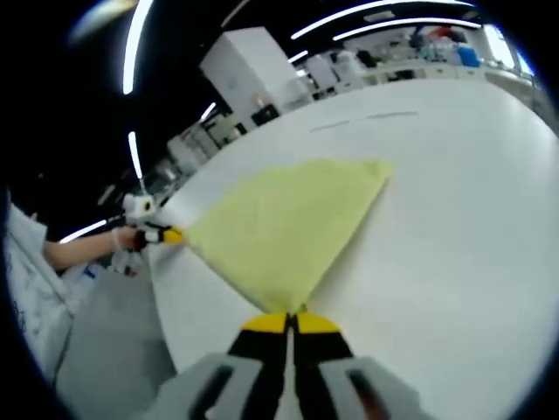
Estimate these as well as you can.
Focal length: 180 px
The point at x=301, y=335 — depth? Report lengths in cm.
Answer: 8.0 centimetres
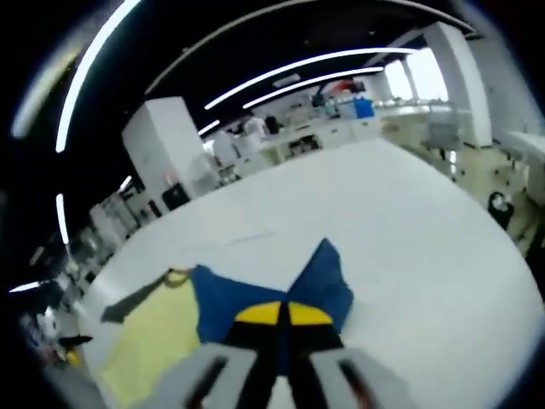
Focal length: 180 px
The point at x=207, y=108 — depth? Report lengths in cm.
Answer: 438.2 centimetres
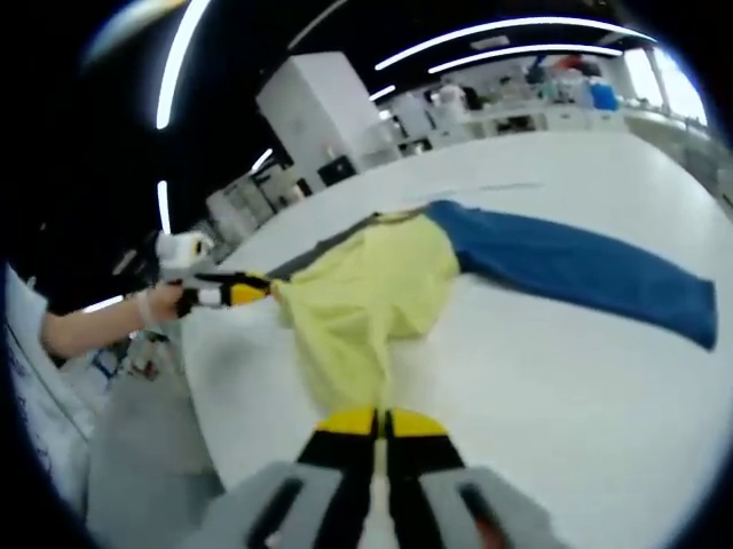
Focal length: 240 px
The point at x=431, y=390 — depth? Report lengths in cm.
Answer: 15.8 centimetres
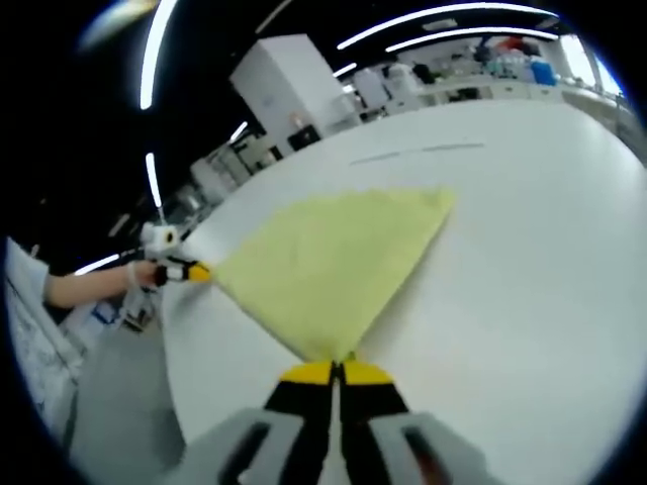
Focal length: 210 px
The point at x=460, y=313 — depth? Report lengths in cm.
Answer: 11.5 centimetres
